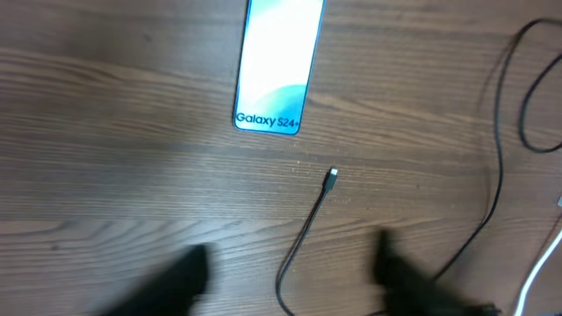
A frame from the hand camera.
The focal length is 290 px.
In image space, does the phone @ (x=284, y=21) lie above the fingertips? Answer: Yes.
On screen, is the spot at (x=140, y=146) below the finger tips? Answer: No.
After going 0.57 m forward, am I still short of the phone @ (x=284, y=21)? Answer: no
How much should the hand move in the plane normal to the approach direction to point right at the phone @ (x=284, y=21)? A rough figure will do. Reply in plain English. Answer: 0.00 m to the right and 0.07 m up in the gripper's frame.
